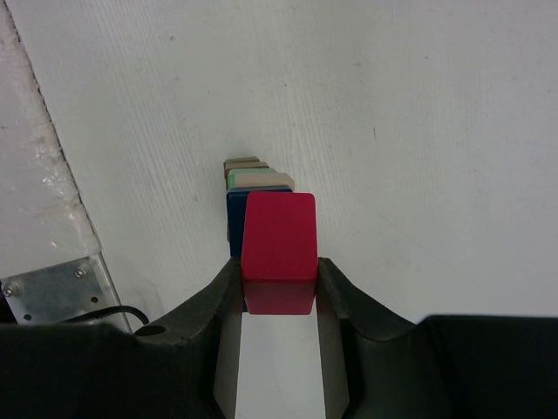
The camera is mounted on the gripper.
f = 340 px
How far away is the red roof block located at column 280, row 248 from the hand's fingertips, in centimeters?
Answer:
Looks like 1.3 cm.
